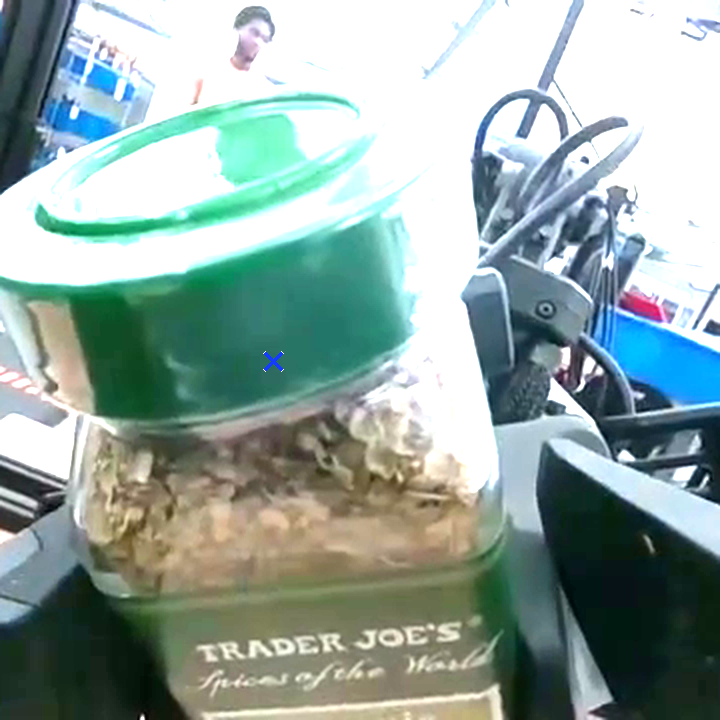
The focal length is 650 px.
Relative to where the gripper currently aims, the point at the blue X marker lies 0.014 metres to the left and 0.035 metres up.
